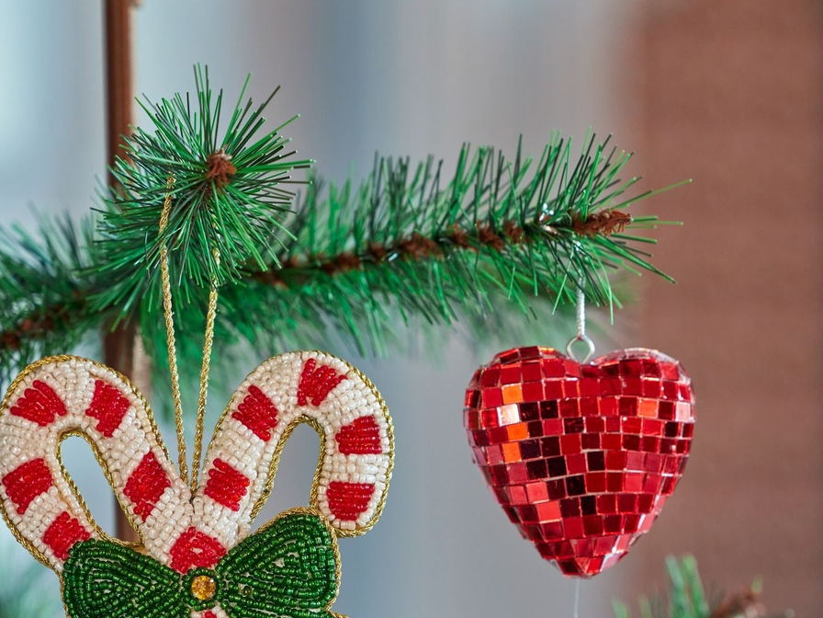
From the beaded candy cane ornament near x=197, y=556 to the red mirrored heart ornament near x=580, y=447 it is 109 millimetres.
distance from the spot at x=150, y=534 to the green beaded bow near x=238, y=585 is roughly 27 millimetres
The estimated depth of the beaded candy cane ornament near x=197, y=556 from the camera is 482 millimetres.
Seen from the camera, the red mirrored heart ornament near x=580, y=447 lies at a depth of 505 millimetres.
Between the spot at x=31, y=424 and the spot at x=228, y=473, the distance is 53 millimetres.
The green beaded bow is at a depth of 480 millimetres.
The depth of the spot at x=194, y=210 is 447 millimetres.
